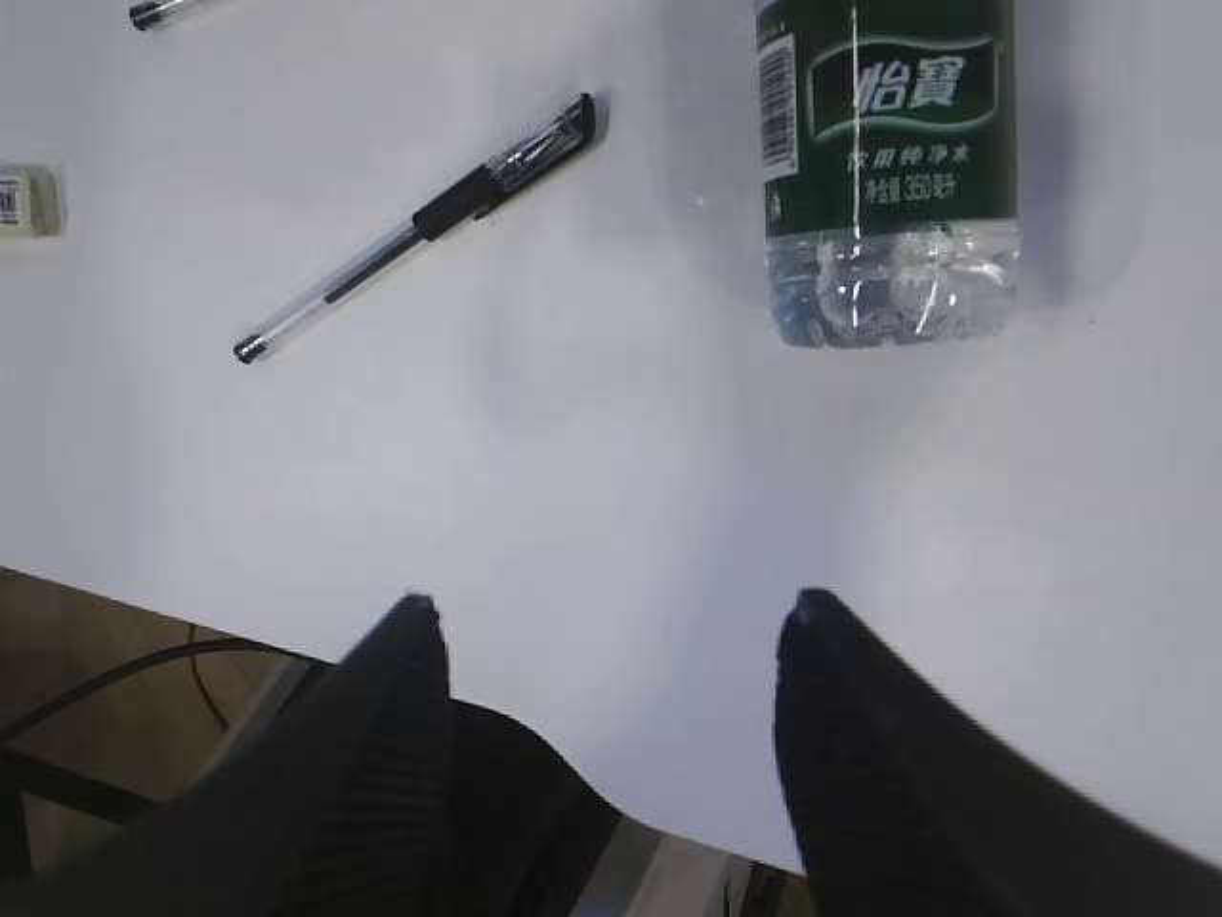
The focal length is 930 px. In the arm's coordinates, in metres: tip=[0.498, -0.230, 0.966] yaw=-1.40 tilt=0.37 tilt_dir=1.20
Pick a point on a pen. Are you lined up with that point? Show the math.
Pen: at (545, 151)
Spot straight below the gripper: (777, 380)
Offset right in the image ≈ -0.073 m
Offset up in the image ≈ 0.066 m
Image right, in the arm's axes = (cos(yaw), sin(yaw)) = (cos(-1.40), sin(-1.40)) = (0.170, -0.985)
Image up, in the arm's axes = (-sin(yaw), cos(yaw)) = (0.985, 0.170)
Move = offset right * image right + offset up * image up = -0.073 * (0.170, -0.985) + 0.066 * (0.985, 0.170) = (0.053, 0.083) m
New position = tip + move = (0.498, -0.230) + (0.053, 0.083) = (0.551, -0.147) m
Length of the move = sqrt(0.053^2 + 0.083^2) = 0.098 m
Lined up (within 0.02 m)? 0.098 >= 0.02, so no
